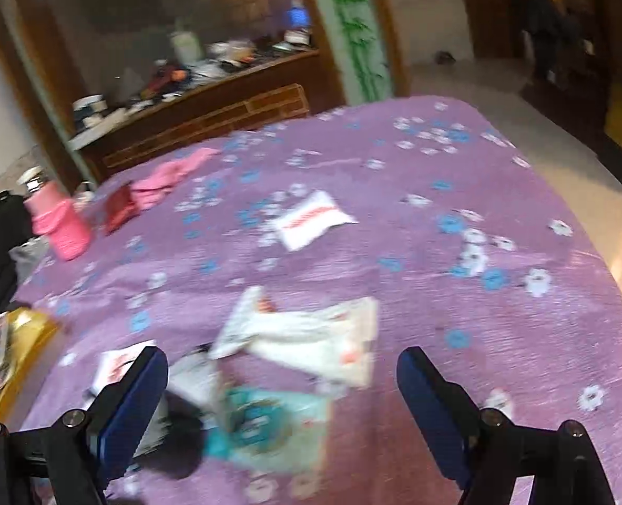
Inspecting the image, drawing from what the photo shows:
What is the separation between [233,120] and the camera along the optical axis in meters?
1.127

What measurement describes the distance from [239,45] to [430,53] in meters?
3.620

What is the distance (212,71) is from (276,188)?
877 mm

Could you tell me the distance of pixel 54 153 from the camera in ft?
4.164

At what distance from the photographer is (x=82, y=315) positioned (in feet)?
1.122

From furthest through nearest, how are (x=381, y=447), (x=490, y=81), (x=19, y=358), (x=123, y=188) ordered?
(x=490, y=81) > (x=123, y=188) > (x=19, y=358) > (x=381, y=447)

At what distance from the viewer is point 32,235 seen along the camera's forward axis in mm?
1082

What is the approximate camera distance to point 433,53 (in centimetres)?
348.8

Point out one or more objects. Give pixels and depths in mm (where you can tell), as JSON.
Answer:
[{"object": "tiled floor", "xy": [564, 161]}, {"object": "cluttered counter", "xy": [200, 74], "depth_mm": 1020}]

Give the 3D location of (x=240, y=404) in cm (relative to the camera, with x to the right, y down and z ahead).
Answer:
(-4.7, 10.4, 20.0)

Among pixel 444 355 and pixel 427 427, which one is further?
pixel 444 355

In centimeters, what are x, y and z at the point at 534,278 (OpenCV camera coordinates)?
(18.5, 2.0, 21.9)

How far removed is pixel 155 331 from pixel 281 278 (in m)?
0.137

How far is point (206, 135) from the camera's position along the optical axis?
1.158 m

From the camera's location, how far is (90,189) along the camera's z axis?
1.126 metres

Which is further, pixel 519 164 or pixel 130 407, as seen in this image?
pixel 519 164

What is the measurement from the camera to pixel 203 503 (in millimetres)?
159

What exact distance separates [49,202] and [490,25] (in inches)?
191.68
